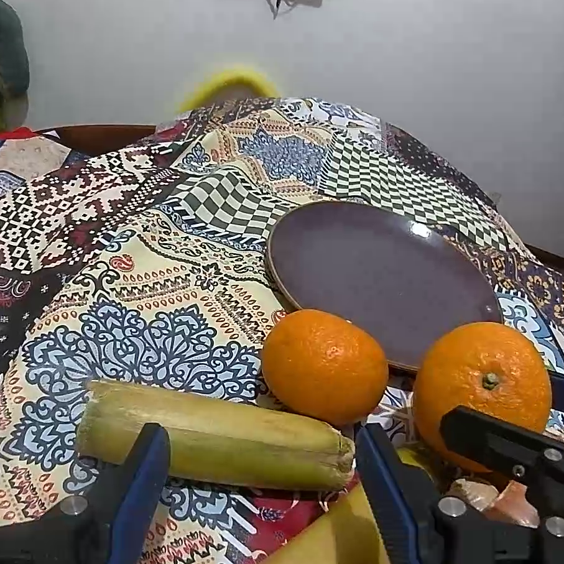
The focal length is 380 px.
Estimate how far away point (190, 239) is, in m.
0.273
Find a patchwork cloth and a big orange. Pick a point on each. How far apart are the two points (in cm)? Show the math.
Patchwork cloth: at (124, 265), depth ≈ 22.7 cm
Big orange: at (324, 366), depth ≈ 16.2 cm
Difference in the image plane ≈ 12.7 cm
Depth difference = 22.7 − 16.2 = 6.5 cm
Distance = √(difference in the image plane² + depth difference²) = √(12.7² + 6.5²) = 14.3 cm
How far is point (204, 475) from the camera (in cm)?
14.6
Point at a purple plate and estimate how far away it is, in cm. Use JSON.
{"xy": [369, 265], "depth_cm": 30.0}
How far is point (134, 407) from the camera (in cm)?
13.8
